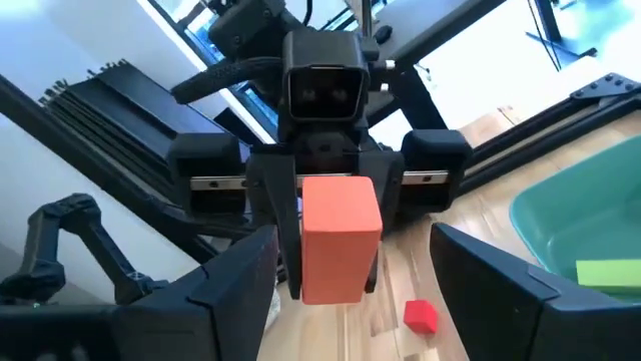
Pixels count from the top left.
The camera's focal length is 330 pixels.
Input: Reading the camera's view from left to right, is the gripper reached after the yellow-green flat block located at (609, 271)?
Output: no
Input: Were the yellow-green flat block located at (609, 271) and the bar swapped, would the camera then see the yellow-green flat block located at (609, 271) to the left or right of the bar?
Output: left
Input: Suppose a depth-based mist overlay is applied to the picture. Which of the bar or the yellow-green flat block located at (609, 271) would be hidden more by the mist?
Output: the yellow-green flat block
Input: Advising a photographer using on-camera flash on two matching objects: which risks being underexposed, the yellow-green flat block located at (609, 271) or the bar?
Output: the yellow-green flat block
